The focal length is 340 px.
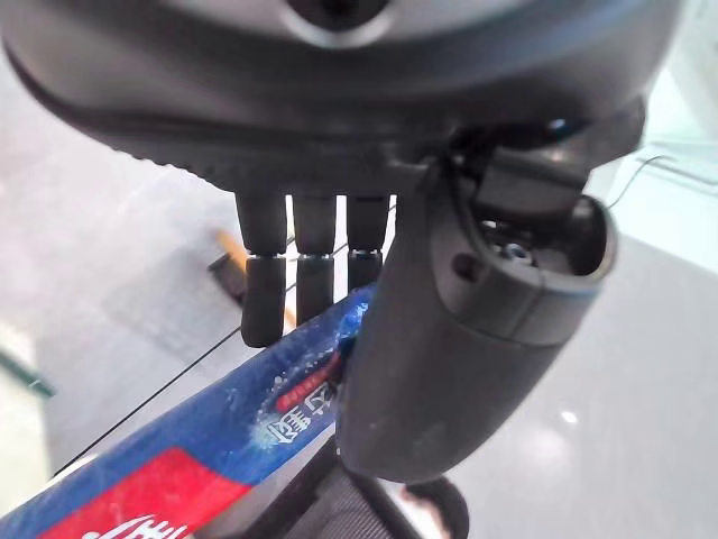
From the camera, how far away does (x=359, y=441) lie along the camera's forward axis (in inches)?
3.55

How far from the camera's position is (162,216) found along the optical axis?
41.4cm

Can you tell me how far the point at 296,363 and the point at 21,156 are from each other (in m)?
0.37

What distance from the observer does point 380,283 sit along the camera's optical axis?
7.3 cm

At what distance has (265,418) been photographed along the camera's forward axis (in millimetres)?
103

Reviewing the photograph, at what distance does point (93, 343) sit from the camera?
43.6 cm

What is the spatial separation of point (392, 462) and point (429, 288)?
0.175 ft

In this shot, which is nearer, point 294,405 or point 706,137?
point 294,405

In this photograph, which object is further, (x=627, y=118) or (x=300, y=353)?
(x=300, y=353)

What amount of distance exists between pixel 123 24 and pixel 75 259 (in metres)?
0.44

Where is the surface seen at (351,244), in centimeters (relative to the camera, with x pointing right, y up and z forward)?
(-0.3, 1.5, 13.6)

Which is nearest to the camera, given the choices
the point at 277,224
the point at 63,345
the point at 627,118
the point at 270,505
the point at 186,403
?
the point at 627,118

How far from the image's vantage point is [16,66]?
49mm

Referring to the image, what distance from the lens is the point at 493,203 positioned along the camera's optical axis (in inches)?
2.18

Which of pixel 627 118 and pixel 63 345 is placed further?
pixel 63 345

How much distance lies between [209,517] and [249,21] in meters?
0.11

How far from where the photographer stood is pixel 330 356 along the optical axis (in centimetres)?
11.3

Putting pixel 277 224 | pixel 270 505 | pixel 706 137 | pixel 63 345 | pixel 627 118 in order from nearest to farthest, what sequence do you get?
pixel 627 118
pixel 277 224
pixel 63 345
pixel 270 505
pixel 706 137

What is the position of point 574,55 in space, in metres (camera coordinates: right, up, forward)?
(0.026, 0.027, 0.040)

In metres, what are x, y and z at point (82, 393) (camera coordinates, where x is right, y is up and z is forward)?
(-0.381, -0.153, 0.464)

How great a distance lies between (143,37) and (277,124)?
18 millimetres

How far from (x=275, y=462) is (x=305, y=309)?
6.1 centimetres

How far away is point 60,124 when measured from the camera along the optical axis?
305 mm
